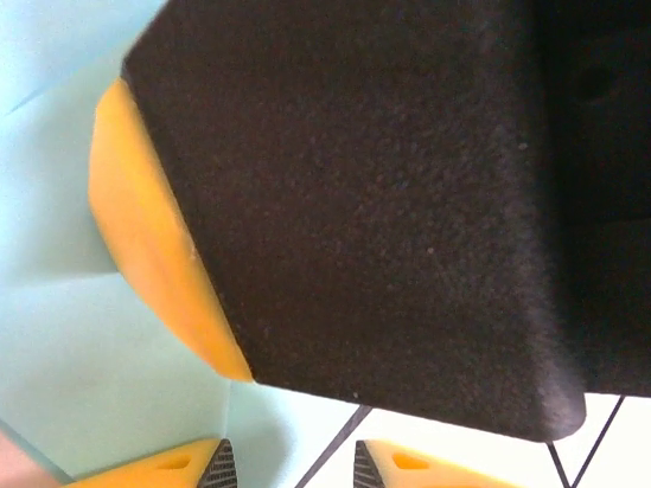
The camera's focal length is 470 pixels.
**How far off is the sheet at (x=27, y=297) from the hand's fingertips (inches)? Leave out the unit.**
2.2

